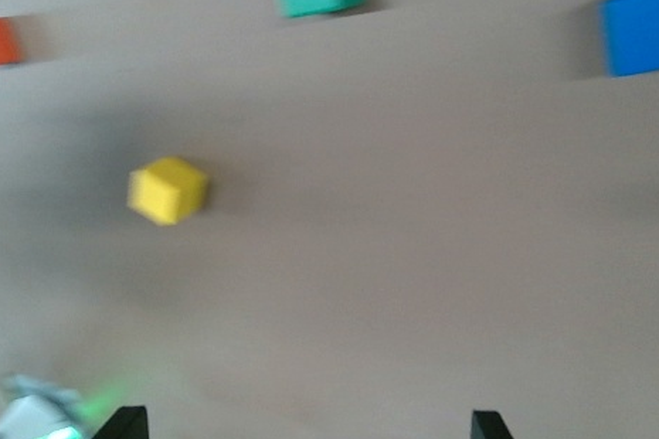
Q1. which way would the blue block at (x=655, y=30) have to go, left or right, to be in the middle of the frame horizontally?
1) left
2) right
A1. 1

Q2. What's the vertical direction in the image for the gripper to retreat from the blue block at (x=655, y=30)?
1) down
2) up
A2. 1

